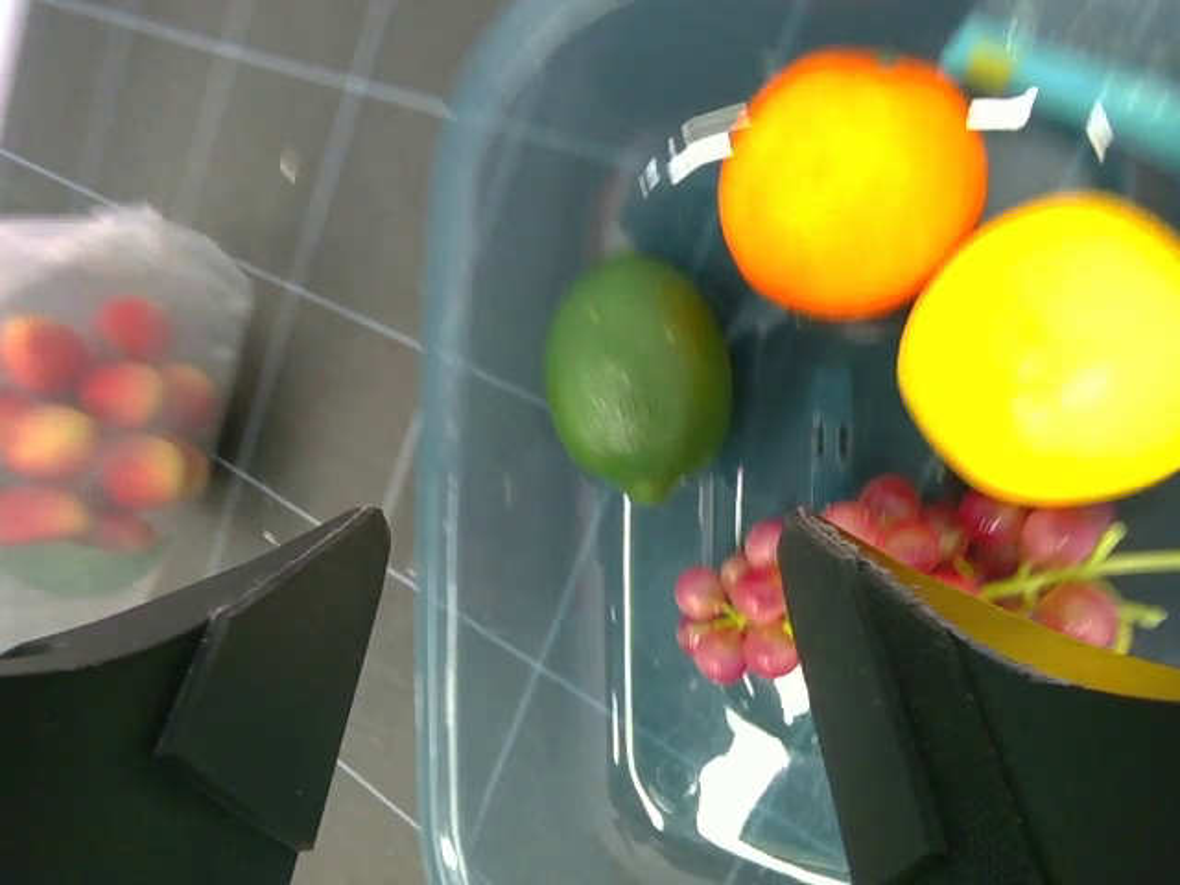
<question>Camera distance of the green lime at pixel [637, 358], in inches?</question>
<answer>I'd estimate 9.3in.</answer>
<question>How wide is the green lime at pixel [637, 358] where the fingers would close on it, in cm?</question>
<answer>Best guess: 6.8cm.</answer>
